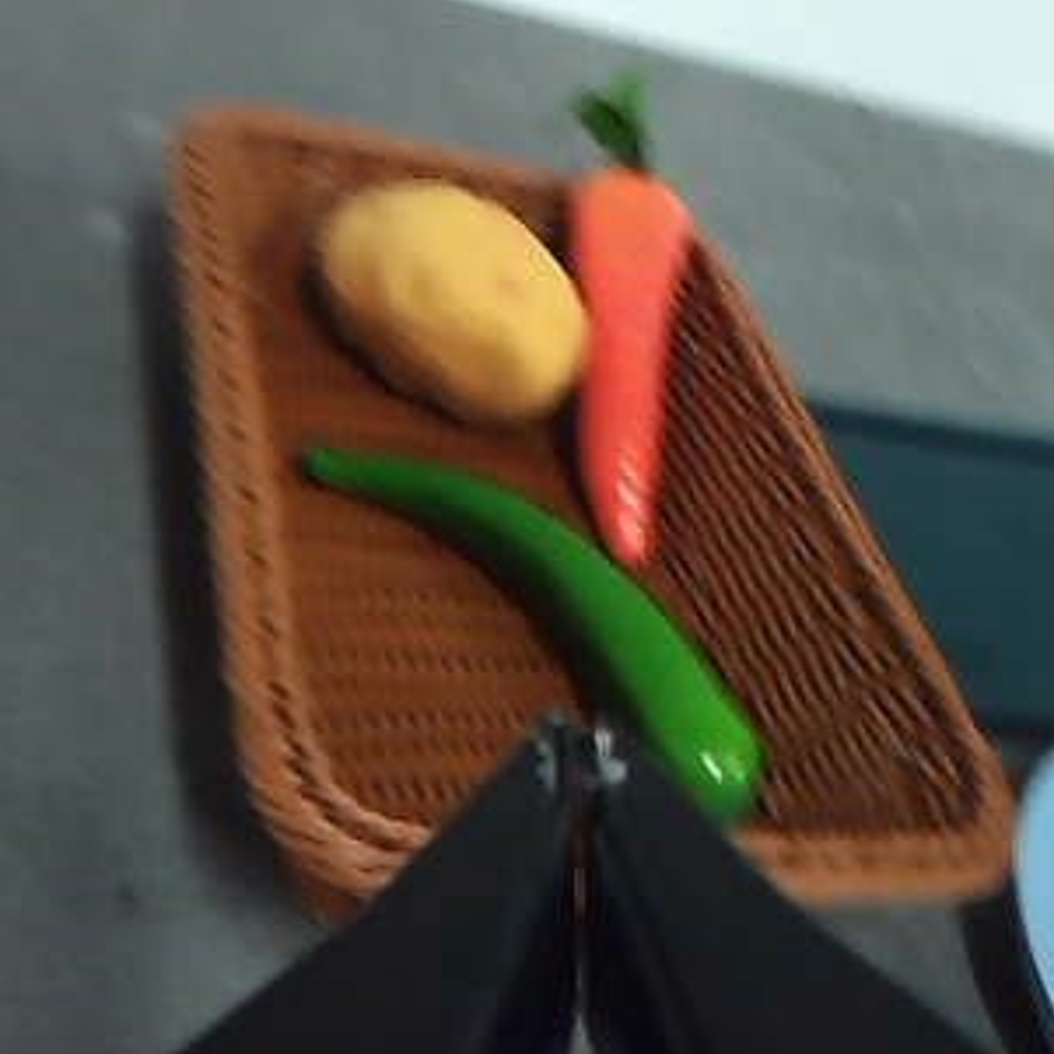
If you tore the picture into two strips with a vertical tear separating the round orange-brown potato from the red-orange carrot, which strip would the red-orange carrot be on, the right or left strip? right
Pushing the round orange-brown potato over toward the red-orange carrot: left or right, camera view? right
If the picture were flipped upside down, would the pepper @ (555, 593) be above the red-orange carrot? yes
